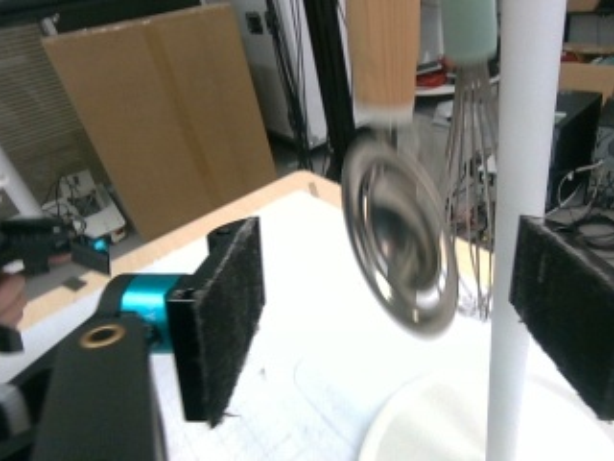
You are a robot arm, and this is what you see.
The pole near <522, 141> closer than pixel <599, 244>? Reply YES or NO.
YES
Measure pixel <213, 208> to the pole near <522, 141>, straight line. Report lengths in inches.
80.6 inches
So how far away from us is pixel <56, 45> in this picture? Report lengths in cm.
157.0 centimeters
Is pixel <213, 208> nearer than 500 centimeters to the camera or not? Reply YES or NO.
YES
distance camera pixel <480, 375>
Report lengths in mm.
353 millimeters
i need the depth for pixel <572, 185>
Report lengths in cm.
149.2 centimeters
